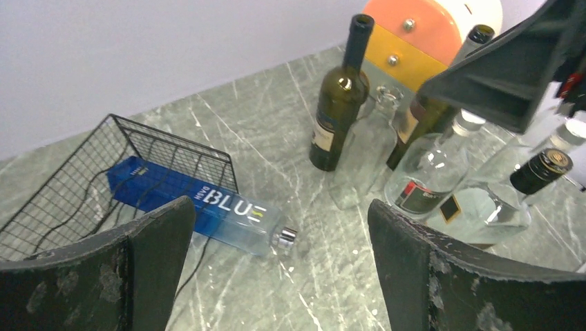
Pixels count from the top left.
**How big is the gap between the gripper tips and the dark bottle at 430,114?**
Approx. 40 centimetres.

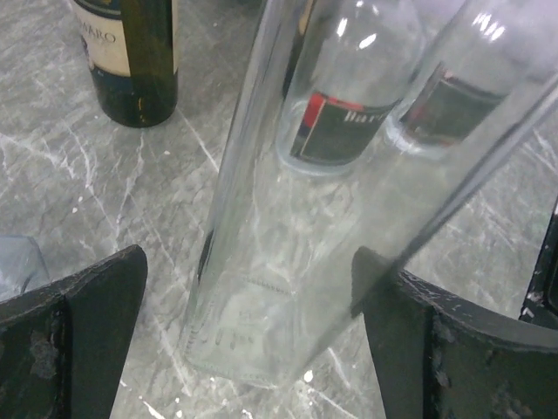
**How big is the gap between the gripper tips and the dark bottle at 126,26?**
Approx. 20 centimetres.

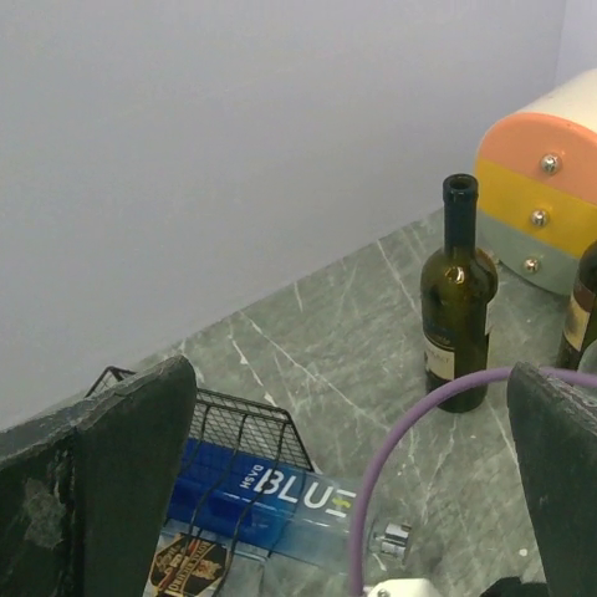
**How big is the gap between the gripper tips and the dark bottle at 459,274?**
Approx. 36 centimetres.

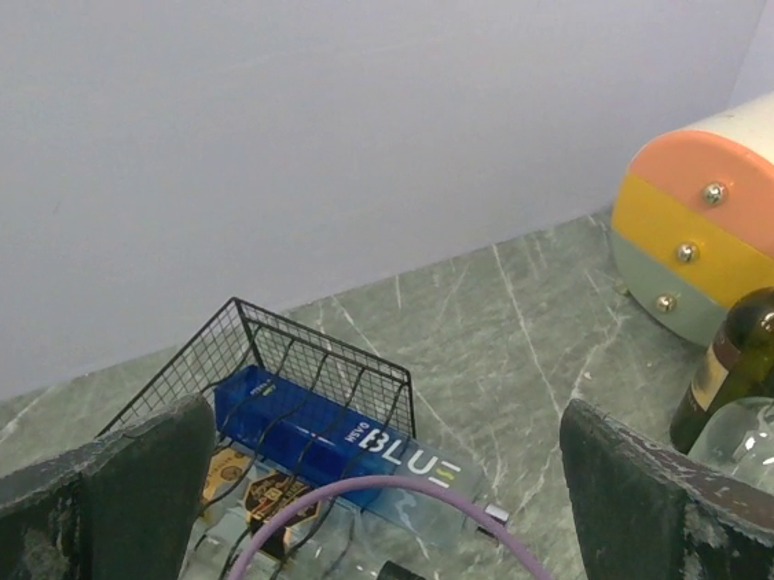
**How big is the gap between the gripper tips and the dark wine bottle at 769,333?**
Approx. 44 centimetres.

